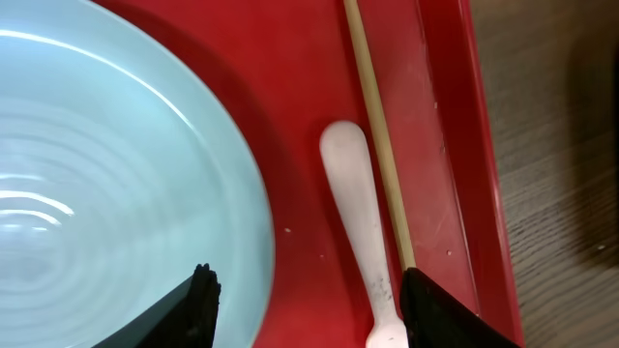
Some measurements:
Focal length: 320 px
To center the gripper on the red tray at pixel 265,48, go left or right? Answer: left
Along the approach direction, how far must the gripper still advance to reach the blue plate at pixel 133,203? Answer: 3.7 centimeters
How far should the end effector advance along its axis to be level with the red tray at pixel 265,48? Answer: 7.0 centimeters
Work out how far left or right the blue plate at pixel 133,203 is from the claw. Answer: 7.0 centimeters to the left
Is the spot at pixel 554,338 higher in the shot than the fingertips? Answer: no
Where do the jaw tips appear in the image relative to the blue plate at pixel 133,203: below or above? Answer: below
